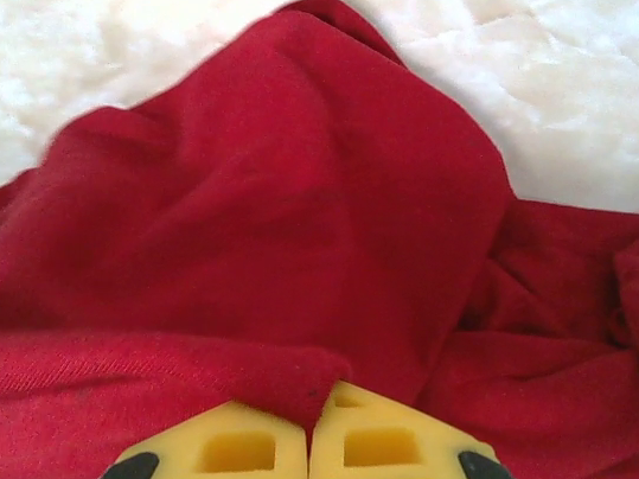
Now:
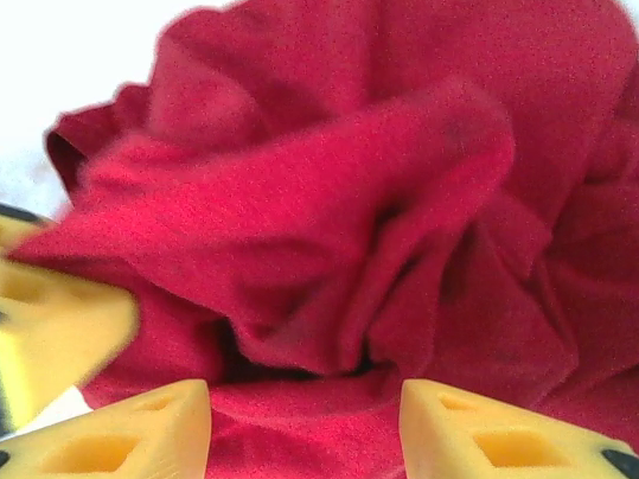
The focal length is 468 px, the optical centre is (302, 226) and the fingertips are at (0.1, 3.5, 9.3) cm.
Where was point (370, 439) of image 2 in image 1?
out of view
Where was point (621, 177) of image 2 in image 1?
[491, 322]
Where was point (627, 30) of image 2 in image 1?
[502, 173]
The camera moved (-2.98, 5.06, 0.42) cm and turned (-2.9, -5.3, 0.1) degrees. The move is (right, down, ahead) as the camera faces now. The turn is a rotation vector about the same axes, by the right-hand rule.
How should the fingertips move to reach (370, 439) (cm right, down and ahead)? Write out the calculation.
Match in image 1: out of view, so can't triangulate
Depth ≈ 16.6 cm
Right of the camera = (x − centre x) × depth / focal length = (370 − 302) × 16.6 / 468 = 2.4 cm
Down from the camera = (y − centre y) × depth / focal length = (439 − 226) × 16.6 / 468 = 7.6 cm
Offset = (right, down, depth) − fingertips = (2.4, 7.6, 16.6) − (0.1, 3.5, 9.3) = (2.3, 4.1, 7.3) cm
Is that point where the fingertips would close? no
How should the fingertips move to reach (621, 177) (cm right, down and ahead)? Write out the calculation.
Match in image 1: (491, 322)
Lens distortion: small
Corrected for the turn = (491, 322) rotated by (2.9, 5.3, -0.1) degrees = (542, 301)
Parallax in y = 301 − 177 = 124 px
Pixels from centre = 301 − 226 = 75 px
Depth = (focal length × move down − pixels from centre × move ahead) / parallax = (468 × 5.06 − 75 × 0.42) / 124 = (2368.08 − 31.5) / 124 = 2336.58 / 124 = 18.8 cm
Right of the camera ≈ 13.0 cm
Down from the camera ≈ -2.0 cm
Offset = (right, down, depth) − fingertips = (13.0, -2.0, 18.8) − (0.1, 3.5, 9.3) = (12.9, -5.5, 9.5) cm
Is that point where the fingertips would close? no
